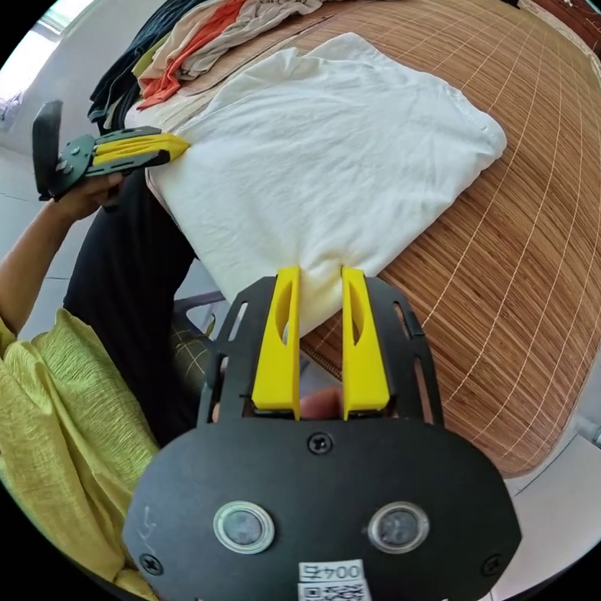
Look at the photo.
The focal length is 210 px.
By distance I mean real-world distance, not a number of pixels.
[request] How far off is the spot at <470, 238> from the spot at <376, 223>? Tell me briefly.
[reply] 126 mm
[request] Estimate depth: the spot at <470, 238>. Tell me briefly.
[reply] Approximately 196 mm.
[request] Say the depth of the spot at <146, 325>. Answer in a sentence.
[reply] I'd say 324 mm.
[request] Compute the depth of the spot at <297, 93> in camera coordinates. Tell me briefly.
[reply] 219 mm.
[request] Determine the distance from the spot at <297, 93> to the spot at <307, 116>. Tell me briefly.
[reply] Estimated: 62 mm.
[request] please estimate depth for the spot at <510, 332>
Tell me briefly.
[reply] About 174 mm from the camera.
